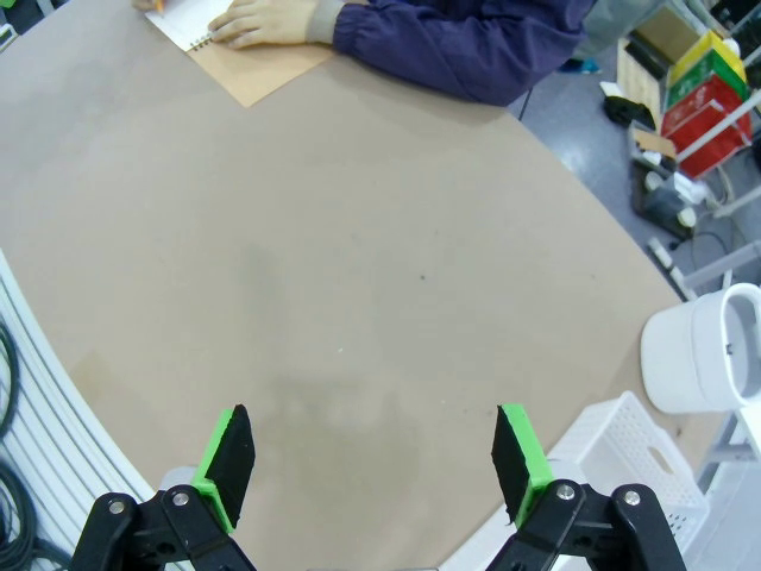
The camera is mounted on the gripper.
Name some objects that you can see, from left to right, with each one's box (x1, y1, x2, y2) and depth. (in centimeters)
- spiral notebook: [146, 0, 333, 107], 46.9 cm
- white plastic basket: [548, 391, 710, 553], 41.9 cm
- white plastic container: [641, 283, 761, 413], 35.1 cm
- red plastic crate: [661, 75, 751, 178], 145.4 cm
- green box: [666, 50, 750, 109], 134.6 cm
- yellow box: [668, 31, 747, 87], 142.9 cm

